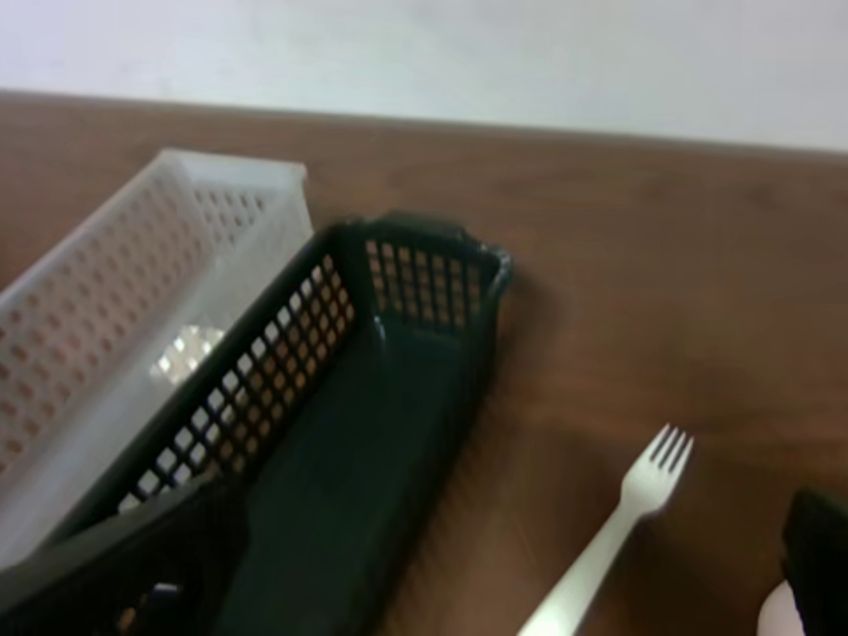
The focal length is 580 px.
> Would the white fork at (659, 467) remain out ahead of the end effector after it moves 120 mm forward?
yes
> Relative to the gripper, how far over to the left or right is the white fork at (659, 467)?
85 mm to the right
